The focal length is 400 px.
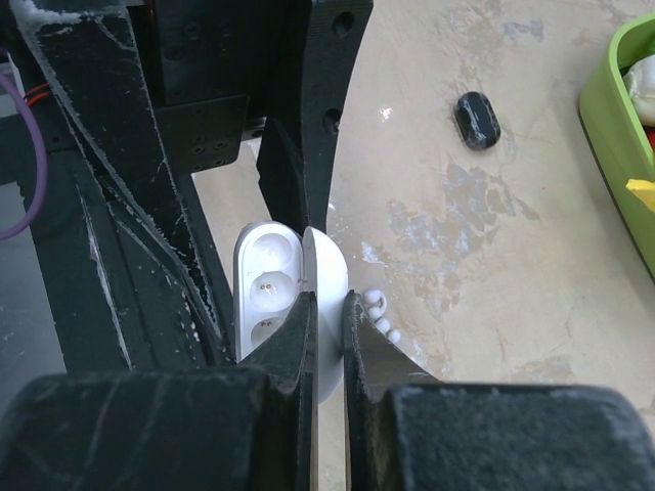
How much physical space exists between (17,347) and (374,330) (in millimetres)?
375

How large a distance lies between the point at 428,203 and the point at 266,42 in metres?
0.321

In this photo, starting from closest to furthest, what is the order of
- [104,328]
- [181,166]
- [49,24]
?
[49,24], [181,166], [104,328]

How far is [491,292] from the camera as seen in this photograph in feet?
1.370

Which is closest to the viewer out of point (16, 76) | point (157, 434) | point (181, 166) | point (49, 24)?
point (157, 434)

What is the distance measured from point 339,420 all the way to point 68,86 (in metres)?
0.346

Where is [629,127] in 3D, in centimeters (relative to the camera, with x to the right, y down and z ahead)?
(29.3, -12.4, 39.5)

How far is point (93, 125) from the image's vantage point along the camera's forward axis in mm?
103

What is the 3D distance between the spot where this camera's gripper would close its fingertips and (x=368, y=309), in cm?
24.6

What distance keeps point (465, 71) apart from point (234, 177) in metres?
0.297

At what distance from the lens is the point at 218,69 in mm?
134

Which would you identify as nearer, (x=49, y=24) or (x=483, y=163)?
(x=49, y=24)

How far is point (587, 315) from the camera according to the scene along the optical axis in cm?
42.7

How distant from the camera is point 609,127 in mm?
426

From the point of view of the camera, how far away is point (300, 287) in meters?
0.151

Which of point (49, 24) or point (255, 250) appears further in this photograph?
point (255, 250)

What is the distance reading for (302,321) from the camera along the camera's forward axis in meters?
0.109

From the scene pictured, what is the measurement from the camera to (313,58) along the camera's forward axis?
123 mm

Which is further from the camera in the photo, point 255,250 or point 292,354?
point 255,250

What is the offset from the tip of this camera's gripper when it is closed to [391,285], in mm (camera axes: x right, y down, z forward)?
(57, 16, 255)

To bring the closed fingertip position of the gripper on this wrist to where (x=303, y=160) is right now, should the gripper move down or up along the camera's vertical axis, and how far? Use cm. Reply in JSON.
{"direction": "up", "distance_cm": 5.1}

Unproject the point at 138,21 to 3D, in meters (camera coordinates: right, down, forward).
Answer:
(-0.056, -0.066, 0.114)

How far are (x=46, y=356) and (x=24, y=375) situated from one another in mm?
22

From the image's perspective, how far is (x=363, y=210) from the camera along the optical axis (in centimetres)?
41.7

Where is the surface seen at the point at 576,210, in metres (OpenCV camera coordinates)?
(0.273, -0.047, 0.452)

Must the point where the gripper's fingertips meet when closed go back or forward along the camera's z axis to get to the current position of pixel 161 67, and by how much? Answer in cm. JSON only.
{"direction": "back", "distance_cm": 2.5}

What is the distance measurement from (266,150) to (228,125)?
0.018 m
